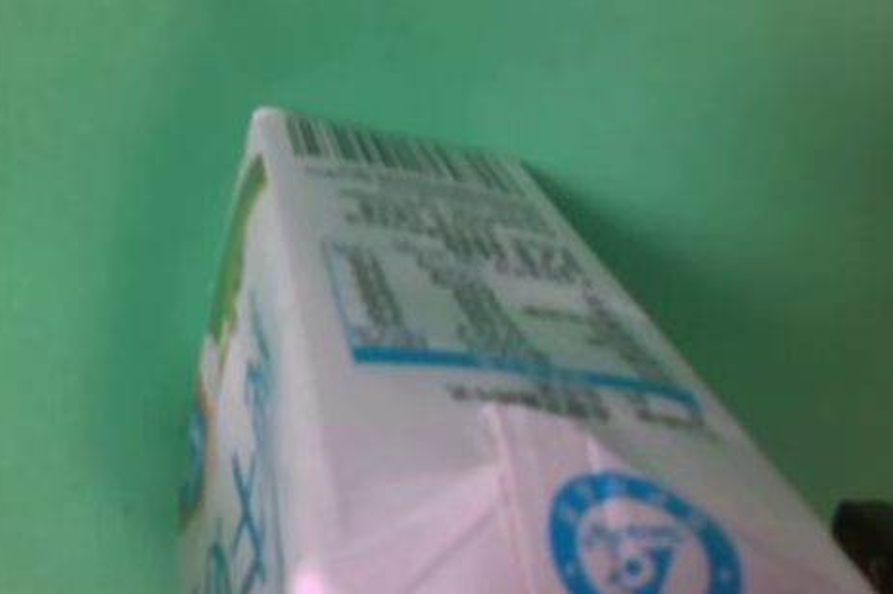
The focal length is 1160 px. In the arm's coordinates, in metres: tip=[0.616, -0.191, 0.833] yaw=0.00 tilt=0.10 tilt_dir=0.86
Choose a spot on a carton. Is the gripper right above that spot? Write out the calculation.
Carton: at (478, 464)
Where the gripper would land: (302, 332)
Error right in the picture ≈ 0.005 m
Error up in the picture ≈ 0.027 m (measured parallel to the ground, though from here the point appears below the landing spot)
Picture right, in the arm's axes = (cos(yaw), sin(yaw)) = (cos(0.00), sin(0.00)) = (1.000, 0.000)
Picture up, in the arm's axes = (-sin(yaw), cos(yaw)) = (0.000, 1.000)
Move = error right * picture right + error up * picture up = 0.005 * (1.000, 0.000) + 0.027 * (0.000, 1.000) = (0.005, 0.027) m
Goal = tip + move = (0.616, -0.191) + (0.005, 0.027) = (0.621, -0.164) m
Distance to move = sqrt(0.005^2 + 0.027^2) = 0.027 m
Lined up (within 0.02 m)? 0.027 >= 0.02, so no
